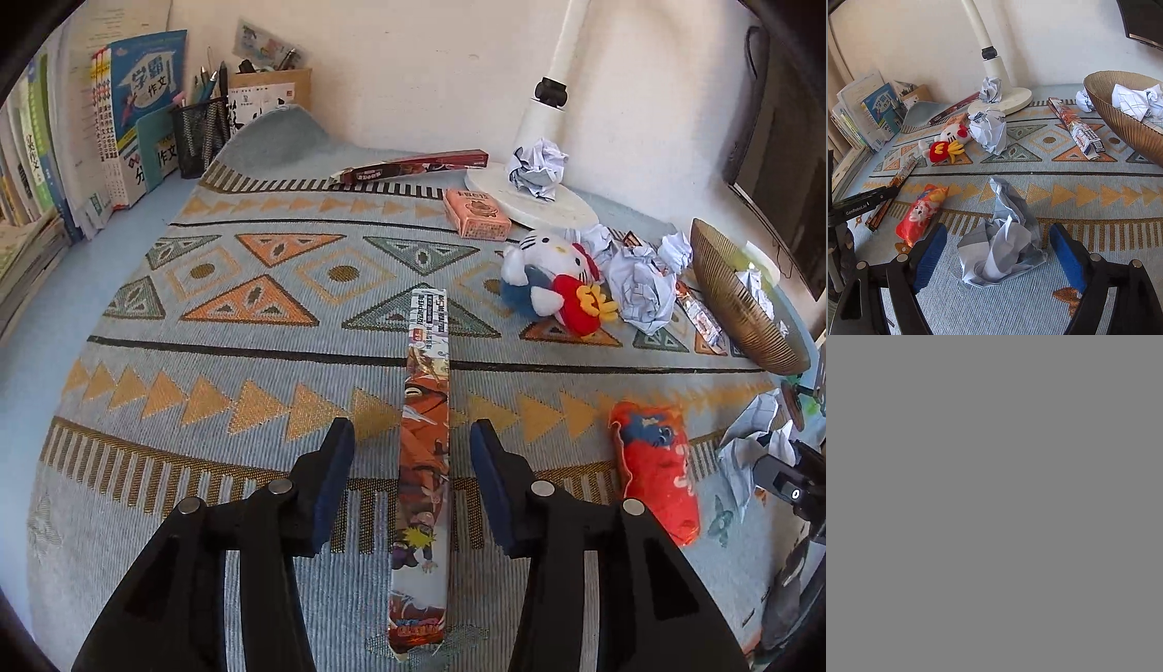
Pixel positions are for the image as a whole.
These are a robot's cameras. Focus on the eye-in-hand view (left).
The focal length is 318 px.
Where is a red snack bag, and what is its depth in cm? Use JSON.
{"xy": [658, 470], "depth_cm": 10.5}
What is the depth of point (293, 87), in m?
0.228
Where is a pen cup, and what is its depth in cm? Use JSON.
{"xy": [201, 134], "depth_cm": 25.3}
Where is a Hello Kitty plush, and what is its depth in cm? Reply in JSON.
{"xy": [556, 279], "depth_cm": 16.5}
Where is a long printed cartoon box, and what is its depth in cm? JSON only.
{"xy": [425, 455], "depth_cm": 10.6}
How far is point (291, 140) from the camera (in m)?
0.270
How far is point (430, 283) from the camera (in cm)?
19.5
